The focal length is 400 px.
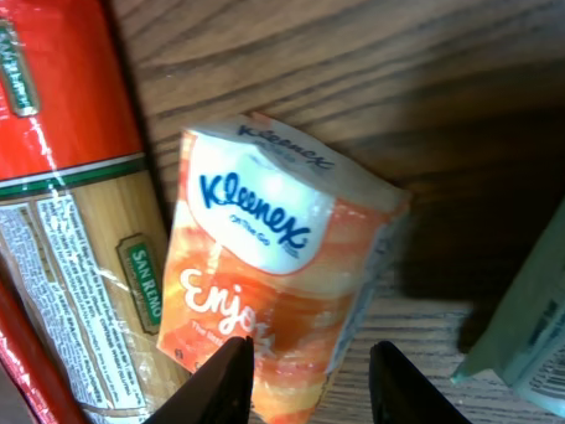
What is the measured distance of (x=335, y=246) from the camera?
0.088 m

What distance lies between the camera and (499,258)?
0.093 m

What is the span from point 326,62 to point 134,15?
65 mm

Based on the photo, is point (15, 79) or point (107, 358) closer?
point (15, 79)

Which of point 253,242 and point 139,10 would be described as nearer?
point 253,242

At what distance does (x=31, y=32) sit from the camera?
11.1cm

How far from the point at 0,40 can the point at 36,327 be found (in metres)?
0.094

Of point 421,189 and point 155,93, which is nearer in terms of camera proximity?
point 421,189

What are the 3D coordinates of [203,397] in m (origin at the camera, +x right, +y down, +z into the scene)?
(-0.013, 0.030, 0.066)

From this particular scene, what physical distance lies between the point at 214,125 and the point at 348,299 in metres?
0.054

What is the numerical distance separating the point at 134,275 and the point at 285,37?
0.277 feet

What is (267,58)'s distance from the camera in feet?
0.352

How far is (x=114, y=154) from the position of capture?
0.124m

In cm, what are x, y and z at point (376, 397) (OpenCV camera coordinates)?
(2.1, 4.1, 8.6)

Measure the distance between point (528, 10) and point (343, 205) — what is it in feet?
0.176

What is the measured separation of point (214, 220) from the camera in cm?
9.9

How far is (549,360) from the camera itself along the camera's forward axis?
0.074m

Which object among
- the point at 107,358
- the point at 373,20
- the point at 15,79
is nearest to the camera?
the point at 373,20

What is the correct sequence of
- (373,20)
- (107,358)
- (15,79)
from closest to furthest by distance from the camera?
1. (373,20)
2. (15,79)
3. (107,358)

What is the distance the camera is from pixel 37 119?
0.115m

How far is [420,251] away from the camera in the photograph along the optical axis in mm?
102

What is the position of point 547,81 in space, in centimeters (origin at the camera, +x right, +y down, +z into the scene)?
(5.4, -2.7, 7.8)
